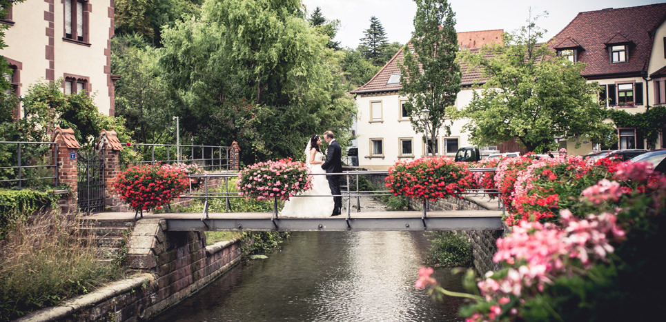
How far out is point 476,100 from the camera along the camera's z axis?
25688 mm

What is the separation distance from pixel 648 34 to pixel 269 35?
92.9 feet

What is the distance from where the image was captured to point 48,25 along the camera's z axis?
17547 millimetres

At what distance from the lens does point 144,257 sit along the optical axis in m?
10.3

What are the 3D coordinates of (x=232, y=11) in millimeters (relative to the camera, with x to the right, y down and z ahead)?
(-4632, -6932, 23797)

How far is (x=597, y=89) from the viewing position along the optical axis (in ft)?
79.9

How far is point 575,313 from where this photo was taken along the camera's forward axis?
237 centimetres

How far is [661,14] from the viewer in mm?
37188

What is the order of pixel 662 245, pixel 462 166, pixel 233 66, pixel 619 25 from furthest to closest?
pixel 619 25
pixel 233 66
pixel 462 166
pixel 662 245

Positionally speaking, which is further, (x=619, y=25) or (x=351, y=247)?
(x=619, y=25)

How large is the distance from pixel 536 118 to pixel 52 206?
66.3 ft

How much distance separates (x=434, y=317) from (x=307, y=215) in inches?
132

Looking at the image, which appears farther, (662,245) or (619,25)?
(619,25)

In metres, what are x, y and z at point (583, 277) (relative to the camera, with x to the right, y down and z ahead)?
(1.22, 0.57, 2.50)

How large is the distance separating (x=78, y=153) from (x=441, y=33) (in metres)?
23.5

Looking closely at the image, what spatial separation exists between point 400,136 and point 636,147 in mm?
16820

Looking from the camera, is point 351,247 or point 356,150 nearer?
point 351,247

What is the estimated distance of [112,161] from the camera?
1277 cm

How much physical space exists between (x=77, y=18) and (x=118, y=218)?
450 inches

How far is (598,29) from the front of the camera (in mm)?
38844

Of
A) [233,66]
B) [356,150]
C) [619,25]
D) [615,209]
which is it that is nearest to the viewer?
[615,209]

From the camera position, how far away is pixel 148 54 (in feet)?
116

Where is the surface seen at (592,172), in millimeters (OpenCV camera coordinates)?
(3577, 152, 7086)
